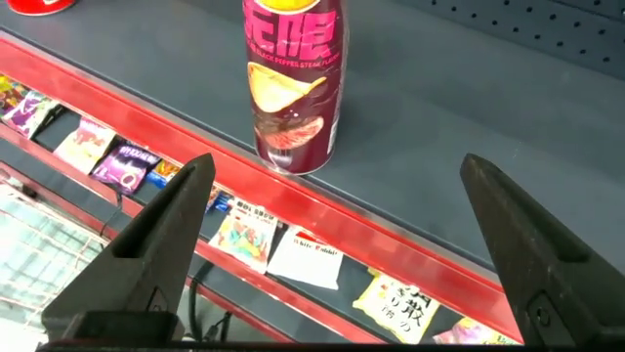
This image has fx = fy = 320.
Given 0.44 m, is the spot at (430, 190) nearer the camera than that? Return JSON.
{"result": true}
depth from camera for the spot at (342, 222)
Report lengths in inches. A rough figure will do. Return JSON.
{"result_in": 10}
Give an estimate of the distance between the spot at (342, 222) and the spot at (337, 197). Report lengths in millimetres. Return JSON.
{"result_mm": 21}
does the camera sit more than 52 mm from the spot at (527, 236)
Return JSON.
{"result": true}
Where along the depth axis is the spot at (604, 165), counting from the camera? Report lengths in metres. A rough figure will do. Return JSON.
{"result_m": 0.29}
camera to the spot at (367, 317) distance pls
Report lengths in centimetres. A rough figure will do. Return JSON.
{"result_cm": 60}
